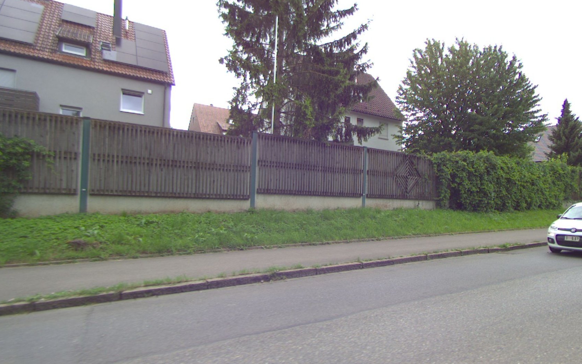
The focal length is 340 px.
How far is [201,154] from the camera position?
1112 centimetres

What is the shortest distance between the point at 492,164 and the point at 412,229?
27.0ft

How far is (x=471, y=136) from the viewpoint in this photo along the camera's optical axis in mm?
22049

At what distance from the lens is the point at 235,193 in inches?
456

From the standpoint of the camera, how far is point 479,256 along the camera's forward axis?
8.87 m

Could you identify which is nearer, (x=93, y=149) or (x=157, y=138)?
(x=93, y=149)

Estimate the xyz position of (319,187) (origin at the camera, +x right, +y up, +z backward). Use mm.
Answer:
(1099, -209, -13201)

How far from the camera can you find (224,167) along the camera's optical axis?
11.5 m

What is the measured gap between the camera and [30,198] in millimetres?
9094

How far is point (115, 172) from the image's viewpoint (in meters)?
9.92

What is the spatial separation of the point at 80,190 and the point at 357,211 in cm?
910

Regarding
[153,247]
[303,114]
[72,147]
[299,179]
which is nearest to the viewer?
[153,247]

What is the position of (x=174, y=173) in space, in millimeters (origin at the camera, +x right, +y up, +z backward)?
(-3592, 234, -10652)

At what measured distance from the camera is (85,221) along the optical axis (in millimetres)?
8667

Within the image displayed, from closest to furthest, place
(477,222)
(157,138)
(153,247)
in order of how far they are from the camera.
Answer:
(153,247), (157,138), (477,222)

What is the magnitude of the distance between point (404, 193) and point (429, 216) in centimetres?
166

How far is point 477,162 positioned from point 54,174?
56.4ft

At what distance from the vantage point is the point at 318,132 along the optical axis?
13221 mm

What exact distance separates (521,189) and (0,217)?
22636mm

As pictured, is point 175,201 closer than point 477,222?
Yes

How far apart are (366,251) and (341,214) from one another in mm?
3760

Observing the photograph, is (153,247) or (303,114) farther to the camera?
(303,114)

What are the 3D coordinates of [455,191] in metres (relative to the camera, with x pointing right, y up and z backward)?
(8.24, -0.46, -16.72)
